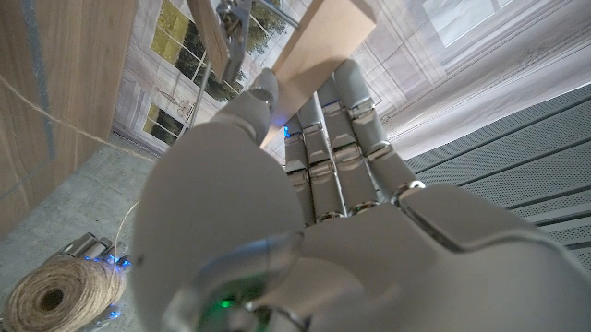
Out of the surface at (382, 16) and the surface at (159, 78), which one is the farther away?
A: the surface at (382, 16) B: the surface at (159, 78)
B: the surface at (159, 78)
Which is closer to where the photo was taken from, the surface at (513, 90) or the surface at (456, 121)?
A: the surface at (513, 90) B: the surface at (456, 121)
A: the surface at (513, 90)
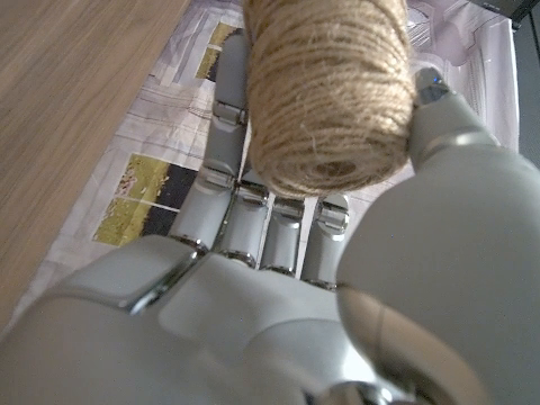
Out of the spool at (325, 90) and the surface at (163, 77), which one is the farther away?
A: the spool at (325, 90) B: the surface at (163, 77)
B: the surface at (163, 77)
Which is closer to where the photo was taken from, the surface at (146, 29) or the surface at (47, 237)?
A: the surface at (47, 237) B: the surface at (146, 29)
A: the surface at (47, 237)
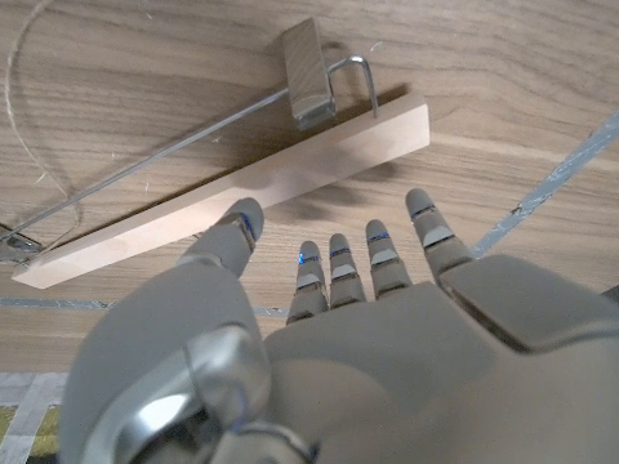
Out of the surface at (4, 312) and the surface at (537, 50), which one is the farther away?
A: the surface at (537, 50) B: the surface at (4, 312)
B: the surface at (4, 312)
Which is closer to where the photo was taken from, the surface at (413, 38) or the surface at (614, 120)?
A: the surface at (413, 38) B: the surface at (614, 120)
A: the surface at (413, 38)
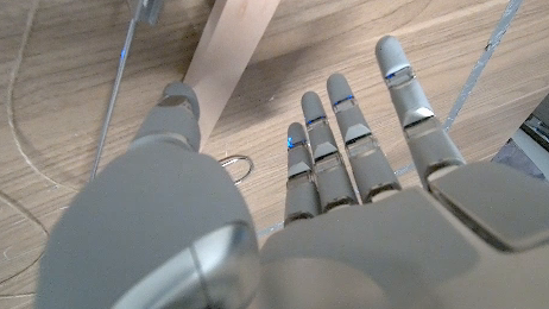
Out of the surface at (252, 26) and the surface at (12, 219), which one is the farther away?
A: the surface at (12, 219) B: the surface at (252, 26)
A: the surface at (12, 219)
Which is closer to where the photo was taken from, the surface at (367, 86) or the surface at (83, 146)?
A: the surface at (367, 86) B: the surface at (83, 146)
B: the surface at (83, 146)
